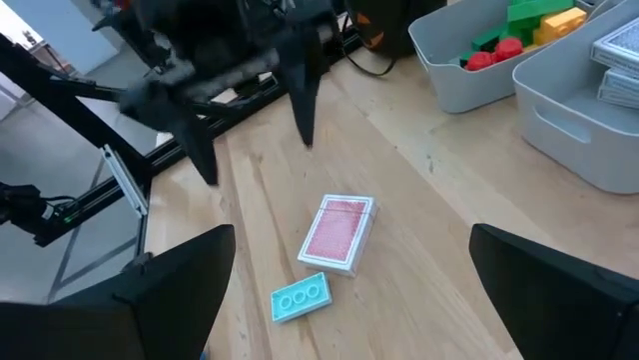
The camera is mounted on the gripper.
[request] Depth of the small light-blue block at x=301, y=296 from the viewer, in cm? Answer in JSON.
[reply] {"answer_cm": 34.0}
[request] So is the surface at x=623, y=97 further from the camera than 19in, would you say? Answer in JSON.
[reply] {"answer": false}
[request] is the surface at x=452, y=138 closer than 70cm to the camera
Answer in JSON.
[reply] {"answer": true}
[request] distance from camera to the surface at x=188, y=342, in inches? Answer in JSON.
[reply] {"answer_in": 3.0}
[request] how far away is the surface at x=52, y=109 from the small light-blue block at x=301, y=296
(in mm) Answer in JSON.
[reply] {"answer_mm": 531}
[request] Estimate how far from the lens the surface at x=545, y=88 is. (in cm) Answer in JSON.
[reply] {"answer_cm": 33.8}
